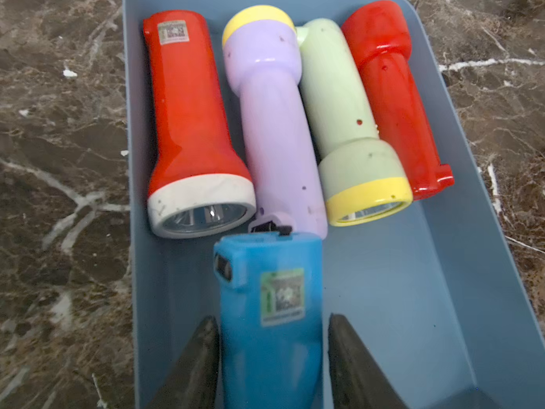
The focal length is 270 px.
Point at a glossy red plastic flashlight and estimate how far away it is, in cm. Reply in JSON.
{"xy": [376, 32], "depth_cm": 17.0}
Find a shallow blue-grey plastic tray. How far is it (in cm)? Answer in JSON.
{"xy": [421, 278], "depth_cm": 17.1}
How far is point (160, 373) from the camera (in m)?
0.107
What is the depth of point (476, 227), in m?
0.156
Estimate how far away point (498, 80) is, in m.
0.255
